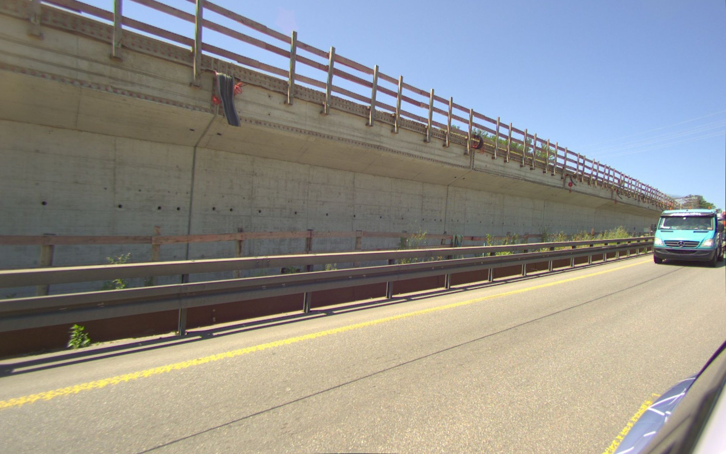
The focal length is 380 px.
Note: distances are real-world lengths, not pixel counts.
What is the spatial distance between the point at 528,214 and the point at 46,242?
67.1ft

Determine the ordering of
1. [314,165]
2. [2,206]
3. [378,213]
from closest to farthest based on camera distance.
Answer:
[2,206] < [314,165] < [378,213]

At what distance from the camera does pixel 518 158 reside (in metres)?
17.2

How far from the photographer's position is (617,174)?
1087 inches

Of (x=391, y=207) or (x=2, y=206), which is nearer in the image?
(x=2, y=206)

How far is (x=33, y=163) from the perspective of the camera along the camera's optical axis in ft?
22.6

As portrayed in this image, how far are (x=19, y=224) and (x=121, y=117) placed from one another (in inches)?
101

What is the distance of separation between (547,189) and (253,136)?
56.9 feet

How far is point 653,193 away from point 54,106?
4707 cm

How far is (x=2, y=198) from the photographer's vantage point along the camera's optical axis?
6.65 metres

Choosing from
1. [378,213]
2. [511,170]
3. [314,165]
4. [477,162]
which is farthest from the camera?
[511,170]

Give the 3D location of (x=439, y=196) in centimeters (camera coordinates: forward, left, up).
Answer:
(1513, -331, 101)

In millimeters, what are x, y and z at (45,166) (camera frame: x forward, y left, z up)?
(7023, 5845, 1010)

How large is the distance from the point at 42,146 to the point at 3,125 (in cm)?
60

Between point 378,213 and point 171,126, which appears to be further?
point 378,213

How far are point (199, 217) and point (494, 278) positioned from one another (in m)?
7.77

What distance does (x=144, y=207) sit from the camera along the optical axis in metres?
8.12

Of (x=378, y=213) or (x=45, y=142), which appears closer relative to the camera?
(x=45, y=142)

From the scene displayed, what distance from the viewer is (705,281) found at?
34.2 ft

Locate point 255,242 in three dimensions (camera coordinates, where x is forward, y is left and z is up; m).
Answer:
(9.88, 2.70, -0.51)

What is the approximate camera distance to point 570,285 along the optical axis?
9489mm

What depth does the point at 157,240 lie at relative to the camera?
689cm

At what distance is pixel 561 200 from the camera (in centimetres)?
2364
